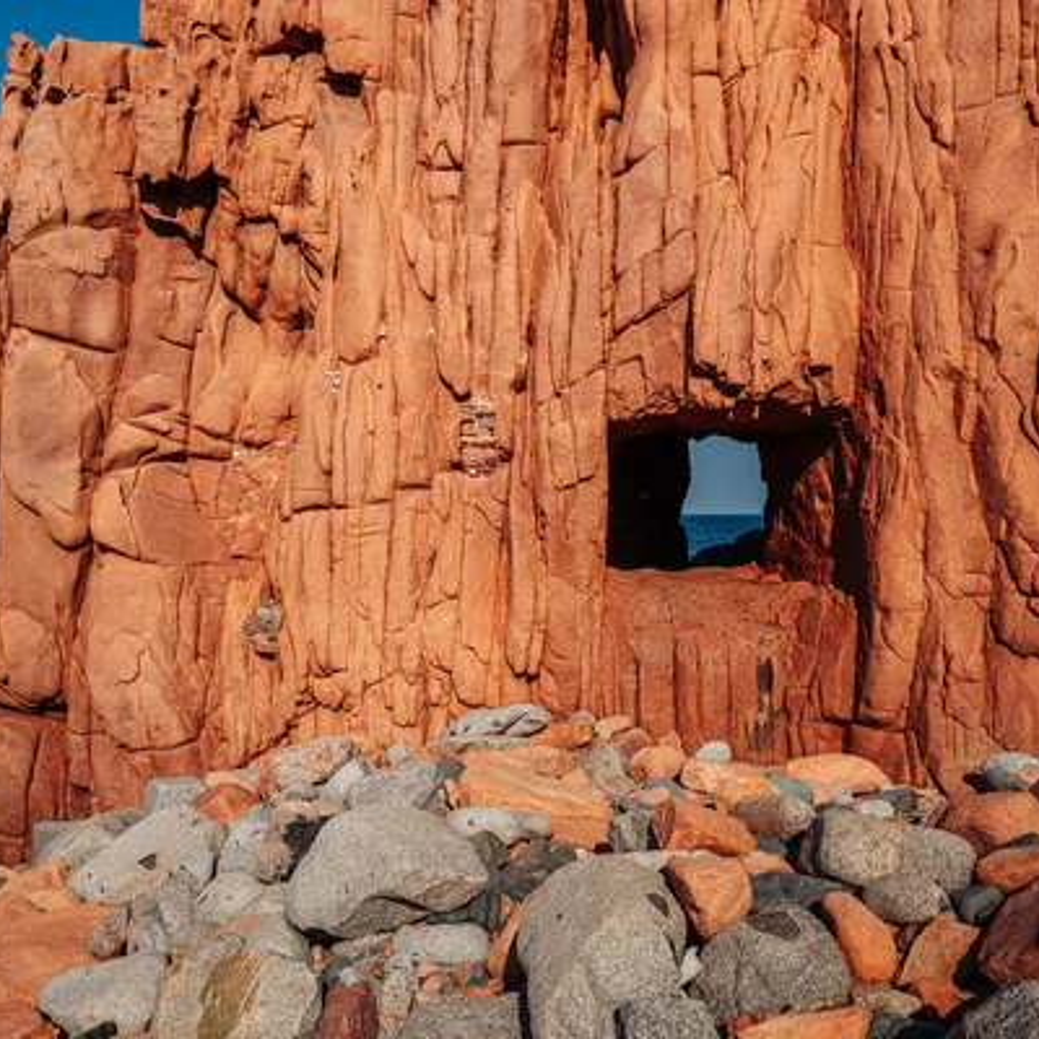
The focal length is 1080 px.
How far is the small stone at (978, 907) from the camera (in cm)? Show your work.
Endpoints: (953, 898), (1006, 898)
Actual size ~ 29.5 cm
Size in pixels = 1006 - 953 = 53 px
Distance = focal length * actual size / size in pixels = 1080 * 29.5 / 53 = 601.1 cm
